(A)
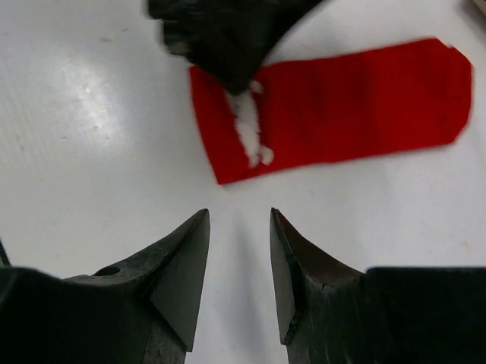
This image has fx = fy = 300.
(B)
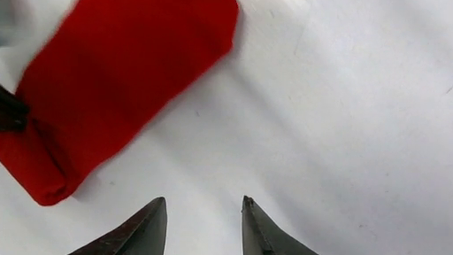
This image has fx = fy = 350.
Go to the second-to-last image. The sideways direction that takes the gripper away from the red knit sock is left.
